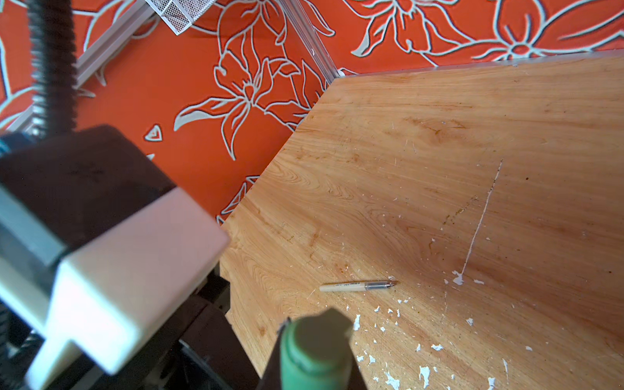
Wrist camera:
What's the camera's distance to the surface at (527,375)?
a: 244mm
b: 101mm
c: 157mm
a
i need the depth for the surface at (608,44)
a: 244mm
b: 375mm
b
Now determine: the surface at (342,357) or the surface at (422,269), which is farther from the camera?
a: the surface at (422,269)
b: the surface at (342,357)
a
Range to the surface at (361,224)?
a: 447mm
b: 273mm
a
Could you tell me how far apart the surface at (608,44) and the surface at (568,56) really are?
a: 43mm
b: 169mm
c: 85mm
a
